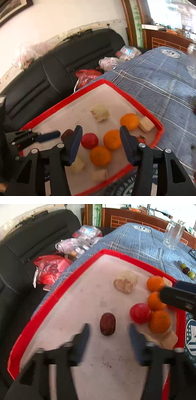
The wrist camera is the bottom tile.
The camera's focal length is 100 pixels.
- Estimate the wrinkled dark-red oval date @ column 107, row 324's real width, not how big it looks in the image. (in cm) Just the number.
= 2.1
- Tell me how far into the scene the wrinkled dark-red oval date @ column 107, row 324 sits, measured from the camera. (in cm) Just the number.
= 12.2
- Along the viewing direction, how far away is the red-rimmed white plastic tray @ column 62, row 286, in cm? Just the number.
= 13.5
- Kindly provide the distance between the red-rimmed white plastic tray @ column 62, row 286 and the wrinkled dark-red oval date @ column 107, row 324. (in cm) Just the number.
= 8.5
- What's the real length of the wrinkled dark-red oval date @ column 107, row 324, longest dimension, in cm? Just the number.
= 3.1
